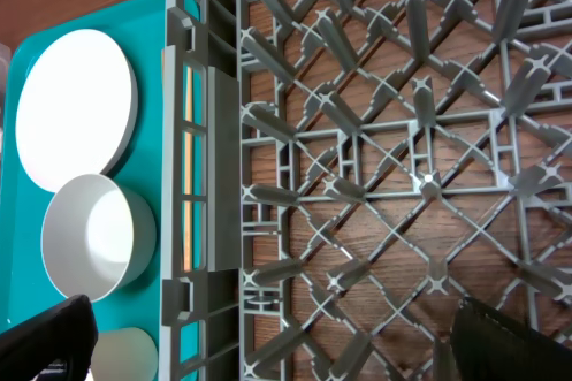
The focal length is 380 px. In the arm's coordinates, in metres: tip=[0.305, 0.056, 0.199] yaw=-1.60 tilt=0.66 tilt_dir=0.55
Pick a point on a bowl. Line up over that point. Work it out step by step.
Bowl: pixel (99, 231)
Spot straight below the gripper: (377, 255)
Offset right in the image ~ -0.287 m
Offset up in the image ~ 0.011 m
Image right, in the arm's axes = (cos(yaw), sin(yaw)) = (cos(-1.60), sin(-1.60)) = (-0.029, -1.000)
Image up, in the arm's axes = (-sin(yaw), cos(yaw)) = (1.000, -0.029)
Move = offset right * image right + offset up * image up = -0.287 * (-0.029, -1.000) + 0.011 * (1.000, -0.029) = (0.019, 0.287) m
Goal = tip + move = (0.305, 0.056) + (0.019, 0.287) = (0.324, 0.343) m
Length of the move = sqrt(0.019**2 + 0.287**2) = 0.288 m
Lined up already (within 0.02 m)? 0.288 >= 0.02, so no
